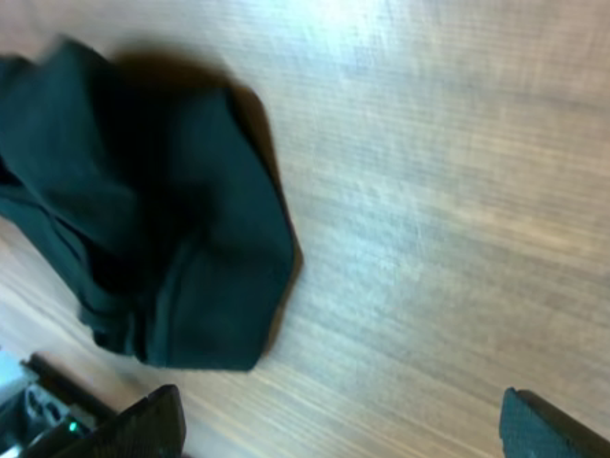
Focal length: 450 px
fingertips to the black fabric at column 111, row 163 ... 16.9 centimetres
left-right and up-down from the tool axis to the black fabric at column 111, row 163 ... left: 11.0 centimetres; up: 2.1 centimetres
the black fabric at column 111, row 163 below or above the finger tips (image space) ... above
